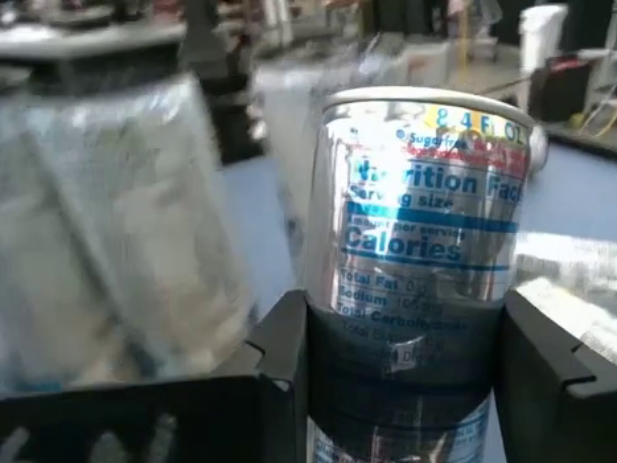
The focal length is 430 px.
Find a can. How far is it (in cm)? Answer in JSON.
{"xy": [420, 160], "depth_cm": 8.1}
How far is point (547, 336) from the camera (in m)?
0.080
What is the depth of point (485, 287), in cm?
8.7
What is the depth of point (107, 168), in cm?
14.2
